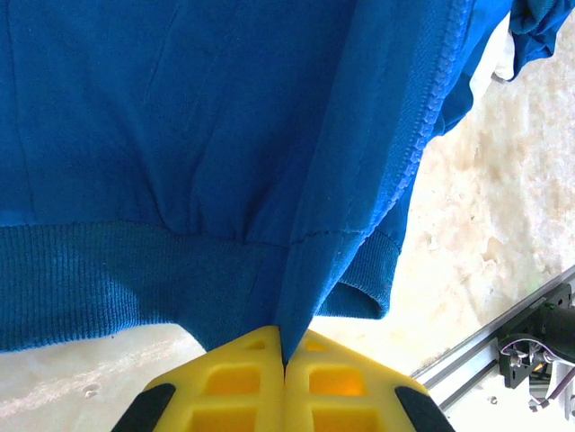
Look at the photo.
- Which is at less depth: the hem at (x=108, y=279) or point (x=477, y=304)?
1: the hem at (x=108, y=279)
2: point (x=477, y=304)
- 1
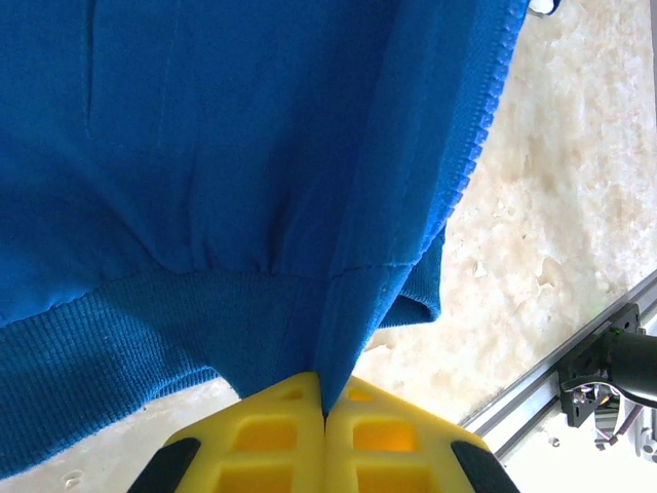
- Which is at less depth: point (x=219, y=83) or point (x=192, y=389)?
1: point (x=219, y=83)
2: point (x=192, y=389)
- 1
